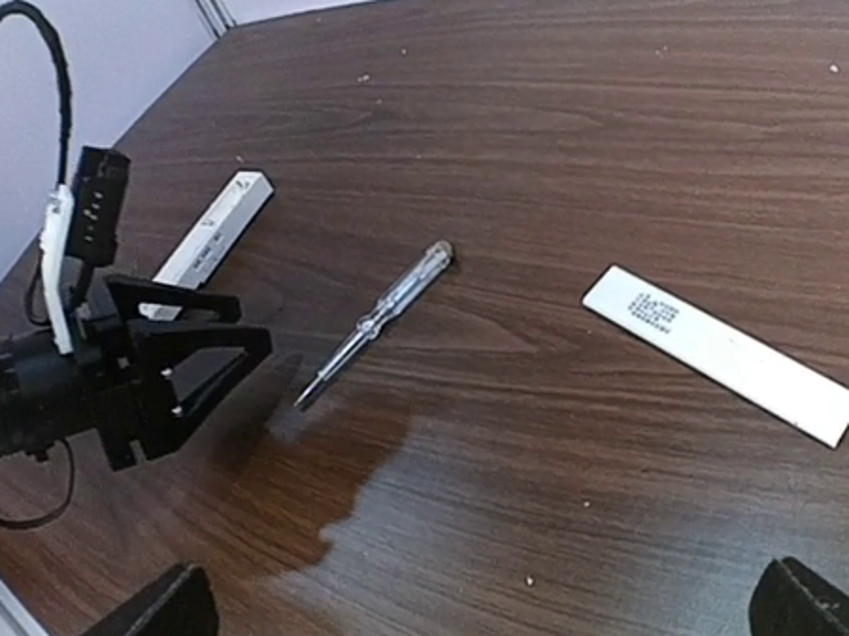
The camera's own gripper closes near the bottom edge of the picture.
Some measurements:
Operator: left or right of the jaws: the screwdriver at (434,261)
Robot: Left.
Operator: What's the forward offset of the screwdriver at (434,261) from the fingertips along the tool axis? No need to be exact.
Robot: 11 in.
